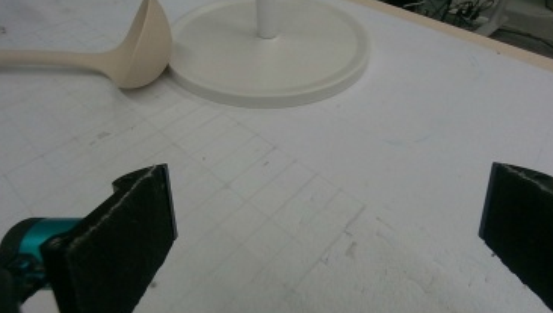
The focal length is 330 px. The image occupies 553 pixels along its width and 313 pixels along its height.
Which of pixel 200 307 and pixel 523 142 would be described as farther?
pixel 523 142

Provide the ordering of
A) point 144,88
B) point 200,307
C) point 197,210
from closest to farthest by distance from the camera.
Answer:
point 200,307
point 197,210
point 144,88

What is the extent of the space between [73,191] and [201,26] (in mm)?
217

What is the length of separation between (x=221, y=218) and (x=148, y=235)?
0.121 meters

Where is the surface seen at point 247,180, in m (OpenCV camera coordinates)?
(-0.019, 0.016, 0.221)

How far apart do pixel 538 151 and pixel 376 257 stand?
0.528 ft

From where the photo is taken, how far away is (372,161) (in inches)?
9.11

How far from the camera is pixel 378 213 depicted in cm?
20.1

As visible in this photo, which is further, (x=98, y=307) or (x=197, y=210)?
(x=197, y=210)

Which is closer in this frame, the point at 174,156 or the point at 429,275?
the point at 429,275

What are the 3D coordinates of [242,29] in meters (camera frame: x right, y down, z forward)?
(-0.035, -0.133, 0.348)

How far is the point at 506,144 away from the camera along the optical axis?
24.1cm

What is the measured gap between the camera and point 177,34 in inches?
13.45

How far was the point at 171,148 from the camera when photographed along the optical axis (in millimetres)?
243

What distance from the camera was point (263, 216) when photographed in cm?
20.1

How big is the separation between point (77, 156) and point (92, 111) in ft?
0.171

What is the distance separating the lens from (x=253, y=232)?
0.636 feet

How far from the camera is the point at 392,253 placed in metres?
0.182

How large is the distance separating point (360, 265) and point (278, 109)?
14.4 cm

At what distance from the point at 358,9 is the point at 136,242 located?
0.409 meters

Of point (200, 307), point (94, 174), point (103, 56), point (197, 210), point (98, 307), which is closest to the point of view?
point (98, 307)

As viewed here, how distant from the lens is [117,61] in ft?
1.015

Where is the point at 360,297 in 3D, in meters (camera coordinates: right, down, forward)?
(0.043, 0.073, 0.166)
